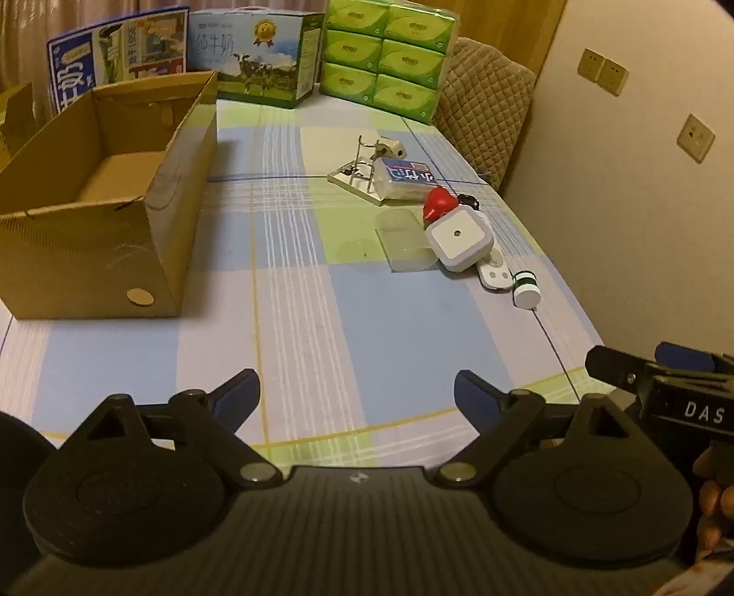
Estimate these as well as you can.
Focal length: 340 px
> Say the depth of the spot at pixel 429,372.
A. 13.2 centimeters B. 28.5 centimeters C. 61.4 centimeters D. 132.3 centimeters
B. 28.5 centimeters
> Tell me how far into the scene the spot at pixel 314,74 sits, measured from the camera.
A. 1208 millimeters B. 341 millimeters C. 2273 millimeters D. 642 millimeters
D. 642 millimeters
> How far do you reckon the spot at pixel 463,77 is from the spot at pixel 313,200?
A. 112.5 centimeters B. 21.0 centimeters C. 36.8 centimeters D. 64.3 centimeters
D. 64.3 centimeters
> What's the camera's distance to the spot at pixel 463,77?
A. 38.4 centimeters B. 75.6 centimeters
B. 75.6 centimeters
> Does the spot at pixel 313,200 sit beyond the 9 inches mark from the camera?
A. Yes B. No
A. Yes
